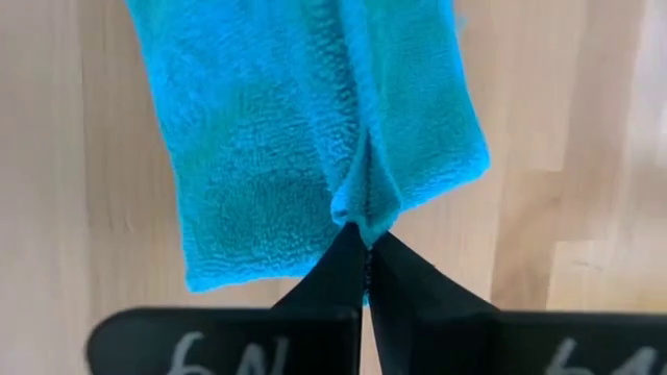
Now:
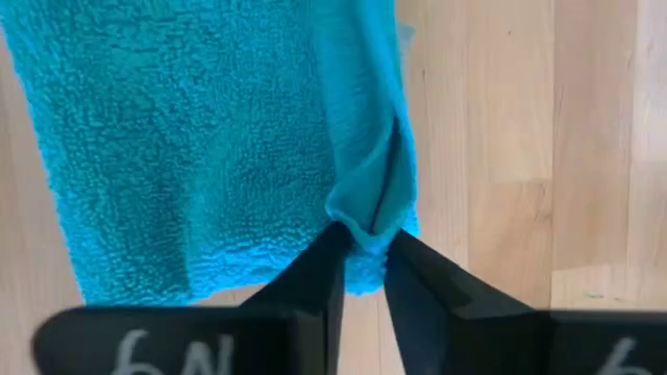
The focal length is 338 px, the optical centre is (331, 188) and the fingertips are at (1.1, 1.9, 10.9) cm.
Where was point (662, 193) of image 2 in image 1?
[639, 186]
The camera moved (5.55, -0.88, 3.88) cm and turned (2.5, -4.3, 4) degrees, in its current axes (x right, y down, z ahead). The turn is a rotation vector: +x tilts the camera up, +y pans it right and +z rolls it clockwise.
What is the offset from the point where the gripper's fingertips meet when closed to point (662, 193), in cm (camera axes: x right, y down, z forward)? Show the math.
Match in image 1: (639, 186)
Lens distortion: small, but the point shifts too little to triangulate reliably
Depth by eye ≈ 18.4 cm
Right of the camera ≈ 18.2 cm
Down from the camera ≈ 0.3 cm
Offset = (right, down, depth) - fingertips = (18.2, 0.3, 18.4) - (1.1, 1.9, 10.9) = (17.1, -1.6, 7.5) cm
If I closed now, would that point be between the fingertips? no
